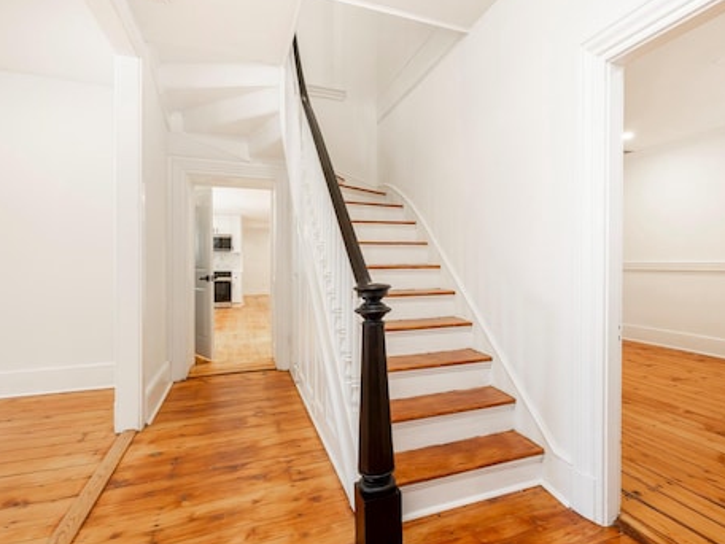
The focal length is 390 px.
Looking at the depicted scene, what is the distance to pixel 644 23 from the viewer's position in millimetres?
1309

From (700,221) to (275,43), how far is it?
476 centimetres

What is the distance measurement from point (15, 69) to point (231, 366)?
3077 mm

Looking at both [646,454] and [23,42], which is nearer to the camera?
[646,454]

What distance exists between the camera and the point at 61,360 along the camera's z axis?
370 centimetres

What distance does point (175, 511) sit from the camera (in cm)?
191

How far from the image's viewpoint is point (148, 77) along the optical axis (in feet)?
9.56

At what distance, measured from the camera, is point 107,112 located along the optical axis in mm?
3731

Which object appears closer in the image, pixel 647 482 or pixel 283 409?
pixel 647 482

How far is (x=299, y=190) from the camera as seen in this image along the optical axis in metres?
3.11

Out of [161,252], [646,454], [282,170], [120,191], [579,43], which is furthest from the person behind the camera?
[282,170]

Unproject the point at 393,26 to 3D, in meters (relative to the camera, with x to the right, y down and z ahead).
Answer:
(0.34, -2.41, 3.82)

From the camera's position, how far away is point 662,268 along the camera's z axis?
4.48 m

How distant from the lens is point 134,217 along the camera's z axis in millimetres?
2716

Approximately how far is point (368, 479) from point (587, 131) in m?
1.67

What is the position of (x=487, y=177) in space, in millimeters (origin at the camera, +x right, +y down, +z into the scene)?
(805, -600, 2386)

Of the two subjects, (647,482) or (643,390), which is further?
(643,390)

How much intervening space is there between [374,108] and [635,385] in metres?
4.12

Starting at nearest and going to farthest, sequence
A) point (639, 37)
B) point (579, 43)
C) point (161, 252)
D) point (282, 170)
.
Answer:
point (639, 37) < point (579, 43) < point (161, 252) < point (282, 170)

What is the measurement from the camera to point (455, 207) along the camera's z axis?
9.26 feet

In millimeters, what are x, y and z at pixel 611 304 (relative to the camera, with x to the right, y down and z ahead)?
(1045, 135, 1509)

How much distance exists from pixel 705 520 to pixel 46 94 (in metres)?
5.17

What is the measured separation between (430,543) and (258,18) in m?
3.05
